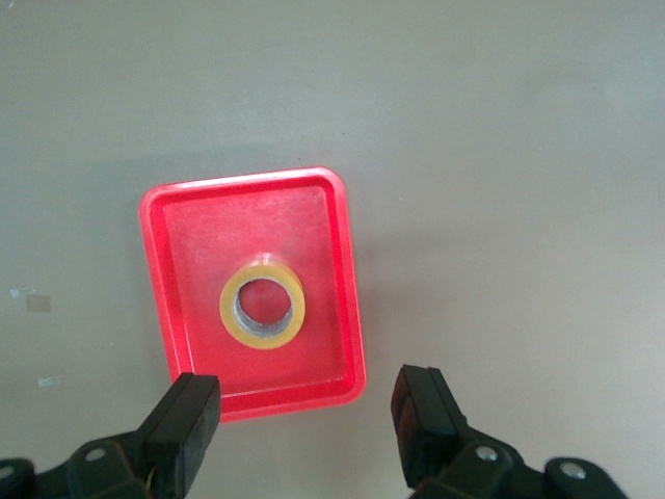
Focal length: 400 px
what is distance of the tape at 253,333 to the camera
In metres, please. It's roughly 0.536 metres from the lens.
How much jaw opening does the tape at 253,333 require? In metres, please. It's about 0.111 metres across.
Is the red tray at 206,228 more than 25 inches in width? no
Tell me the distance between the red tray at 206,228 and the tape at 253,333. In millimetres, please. Approximately 156 millimetres.
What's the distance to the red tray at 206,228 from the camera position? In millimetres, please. I'd say 547 millimetres.
